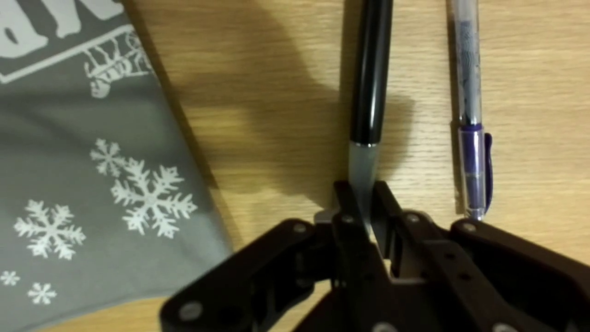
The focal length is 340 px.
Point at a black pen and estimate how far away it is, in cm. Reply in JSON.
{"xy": [369, 91], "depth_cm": 14.0}
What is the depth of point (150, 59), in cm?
14.1
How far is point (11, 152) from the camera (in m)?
0.146
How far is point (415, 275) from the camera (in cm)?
10.7
